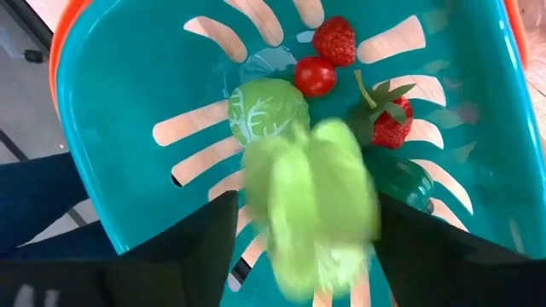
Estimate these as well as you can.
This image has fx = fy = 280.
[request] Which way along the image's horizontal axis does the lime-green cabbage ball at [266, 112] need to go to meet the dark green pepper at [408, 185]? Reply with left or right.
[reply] right
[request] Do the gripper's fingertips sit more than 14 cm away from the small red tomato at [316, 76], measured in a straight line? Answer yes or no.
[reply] no
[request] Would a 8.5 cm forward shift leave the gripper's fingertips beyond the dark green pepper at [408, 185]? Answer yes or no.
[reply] yes
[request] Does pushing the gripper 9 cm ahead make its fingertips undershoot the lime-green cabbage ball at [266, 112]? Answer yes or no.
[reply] no
